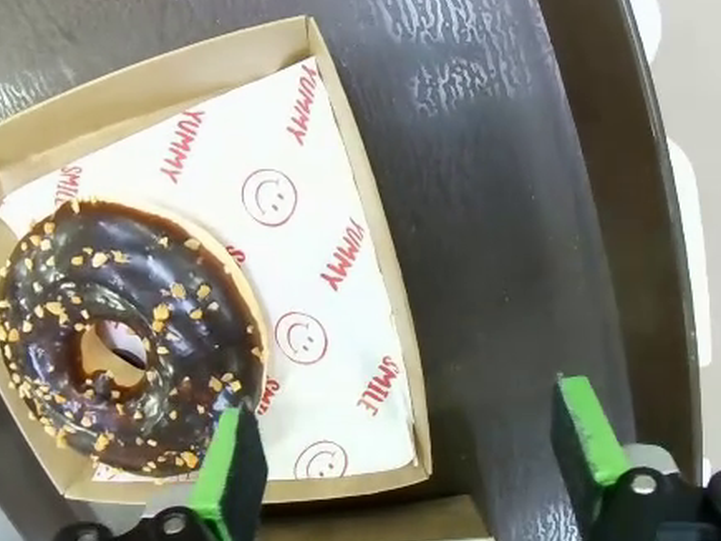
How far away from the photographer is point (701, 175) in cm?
36.0

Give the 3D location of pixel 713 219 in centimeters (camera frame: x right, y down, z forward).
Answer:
(24.7, -3.2, 37.0)

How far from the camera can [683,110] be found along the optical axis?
347 mm

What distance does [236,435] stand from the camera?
123 mm

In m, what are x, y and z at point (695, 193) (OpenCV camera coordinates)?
(0.227, -0.049, 0.362)

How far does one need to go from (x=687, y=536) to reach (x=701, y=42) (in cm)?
35.2

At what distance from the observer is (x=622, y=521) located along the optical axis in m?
0.089

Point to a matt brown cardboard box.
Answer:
(368,188)

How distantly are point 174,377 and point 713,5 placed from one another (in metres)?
0.383

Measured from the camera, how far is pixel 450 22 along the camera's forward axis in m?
0.174

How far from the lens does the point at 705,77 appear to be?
338 millimetres

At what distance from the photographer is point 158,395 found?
0.556ft

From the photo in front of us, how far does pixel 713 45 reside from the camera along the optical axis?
1.082ft
